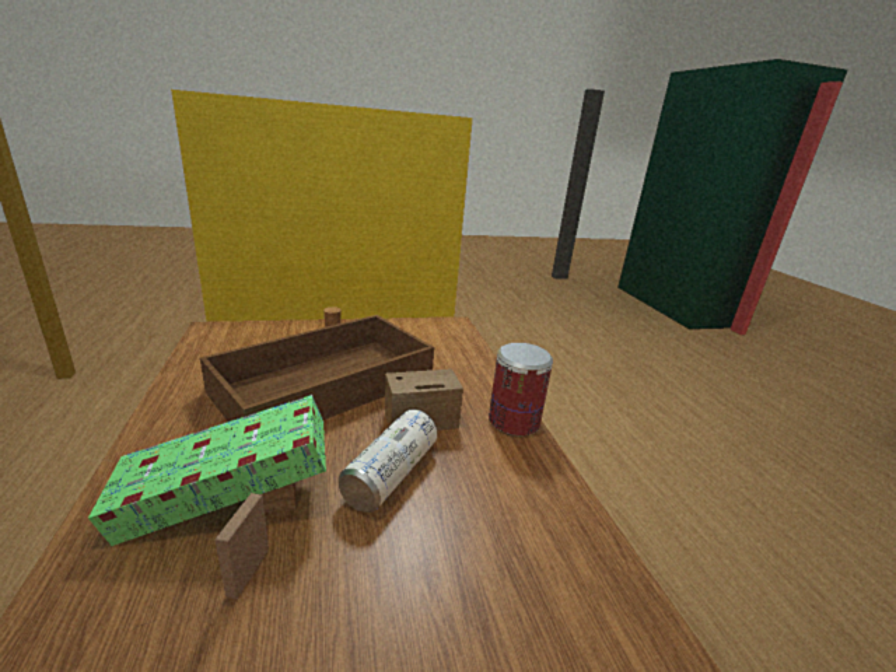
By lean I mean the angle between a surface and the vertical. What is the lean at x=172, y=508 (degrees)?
0
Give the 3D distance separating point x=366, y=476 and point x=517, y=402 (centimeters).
22.7
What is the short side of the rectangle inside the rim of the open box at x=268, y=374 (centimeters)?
14.5
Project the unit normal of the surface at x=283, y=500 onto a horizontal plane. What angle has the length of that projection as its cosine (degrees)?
0
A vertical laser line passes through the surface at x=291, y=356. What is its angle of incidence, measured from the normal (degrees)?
90
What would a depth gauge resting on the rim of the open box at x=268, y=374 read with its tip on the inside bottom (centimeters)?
5.1
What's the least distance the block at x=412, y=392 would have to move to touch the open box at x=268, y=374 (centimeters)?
3.4
